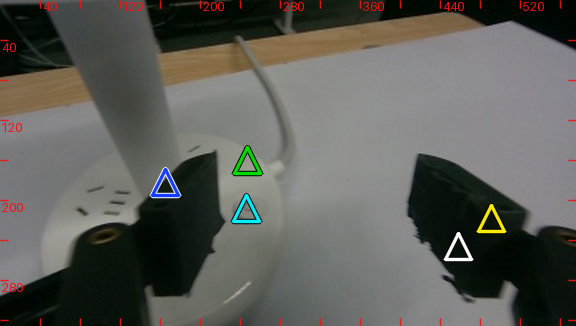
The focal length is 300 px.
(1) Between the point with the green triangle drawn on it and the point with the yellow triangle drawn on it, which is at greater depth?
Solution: the point with the green triangle drawn on it
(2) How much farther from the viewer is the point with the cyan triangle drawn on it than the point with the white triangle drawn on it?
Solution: 7.7 centimeters
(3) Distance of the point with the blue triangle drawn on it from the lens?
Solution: 8.2 centimeters
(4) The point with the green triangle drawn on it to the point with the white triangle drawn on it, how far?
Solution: 12.4 centimeters
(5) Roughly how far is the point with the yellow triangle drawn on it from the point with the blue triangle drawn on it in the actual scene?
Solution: 8.2 centimeters
